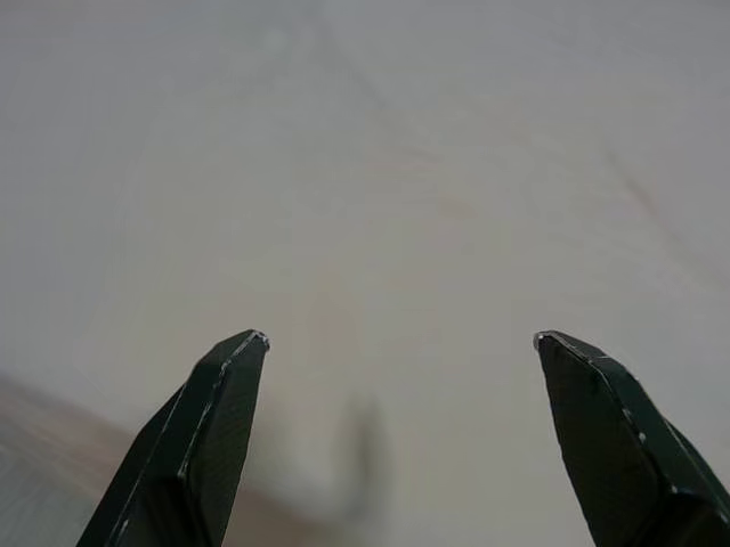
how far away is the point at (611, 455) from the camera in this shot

77 millimeters.

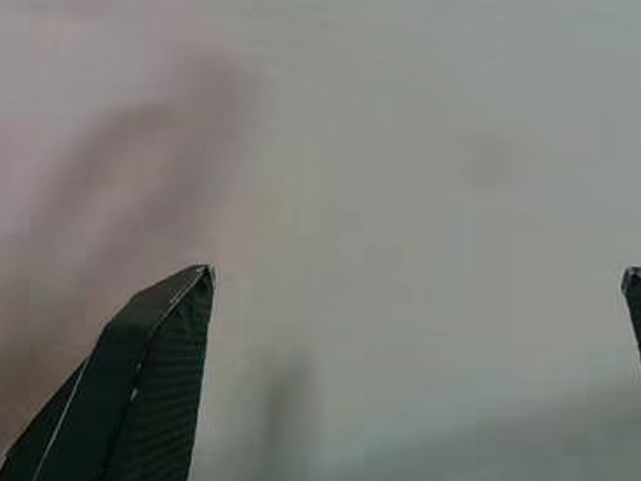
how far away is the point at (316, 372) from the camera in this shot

307 millimeters.

